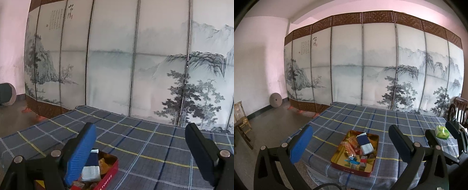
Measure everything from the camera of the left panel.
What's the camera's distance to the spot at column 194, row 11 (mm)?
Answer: 933 mm
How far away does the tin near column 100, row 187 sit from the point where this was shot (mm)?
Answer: 323 mm
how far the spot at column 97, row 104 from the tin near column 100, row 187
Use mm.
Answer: 1238 mm
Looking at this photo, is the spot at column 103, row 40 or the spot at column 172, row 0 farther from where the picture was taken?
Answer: The spot at column 103, row 40
